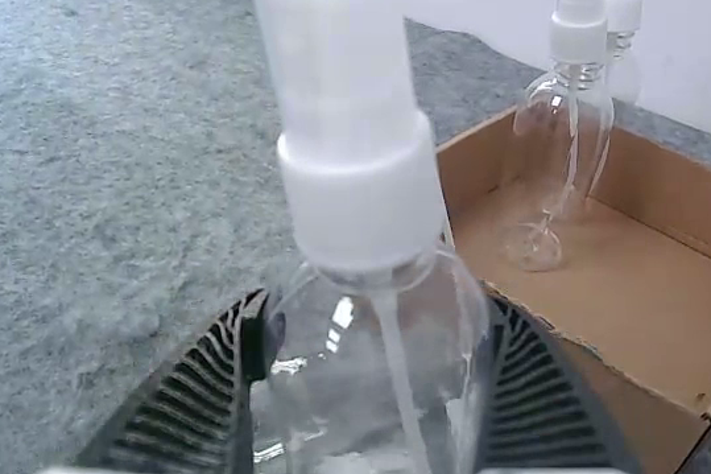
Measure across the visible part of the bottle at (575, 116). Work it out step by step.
Real size ~ 4.0 cm
Endpoints: (523, 100), (610, 127)
Apparent size = sqrt((610 - 523)**2 + (127 - 100)**2) = 91 px
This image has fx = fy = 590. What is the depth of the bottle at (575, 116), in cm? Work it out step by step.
Depth = focal length * real size / apparent size = 590 * 4.0 / 91 = 25.9 cm
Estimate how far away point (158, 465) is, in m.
0.08
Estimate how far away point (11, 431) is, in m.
0.21
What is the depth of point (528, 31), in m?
0.50
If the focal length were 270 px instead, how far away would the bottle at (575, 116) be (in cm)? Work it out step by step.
Depth = focal length * real size / apparent size = 270 * 4.0 / 91 = 11.9 cm
